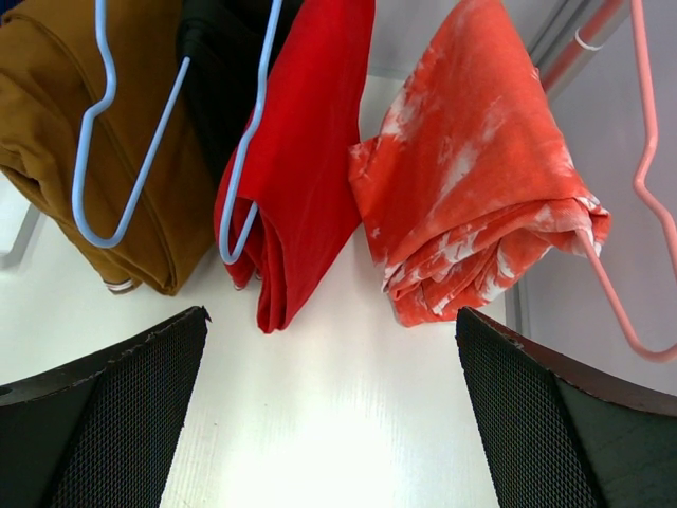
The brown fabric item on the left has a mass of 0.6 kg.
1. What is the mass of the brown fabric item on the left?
0.6 kg
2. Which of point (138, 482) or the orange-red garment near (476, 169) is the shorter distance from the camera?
point (138, 482)
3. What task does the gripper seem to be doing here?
Sorting or handling hanging clothes
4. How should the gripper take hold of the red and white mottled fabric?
Pinch a fold gently, without snagging it.
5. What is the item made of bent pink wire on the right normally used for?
It is normally used for hanging up clothes.
